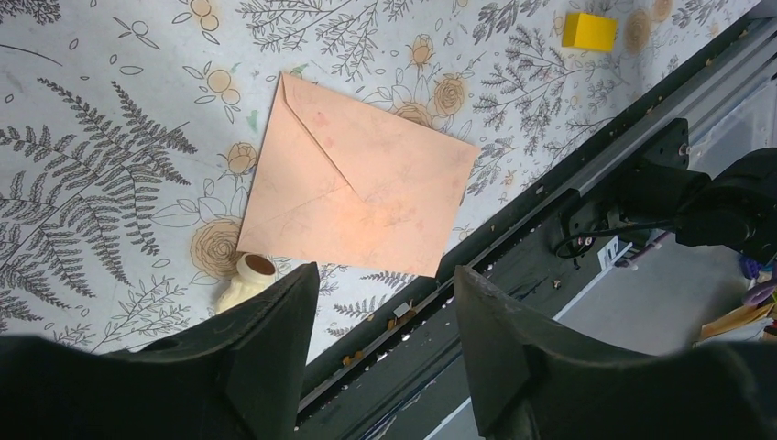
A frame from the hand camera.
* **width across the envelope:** 112 mm
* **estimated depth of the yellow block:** 321 mm
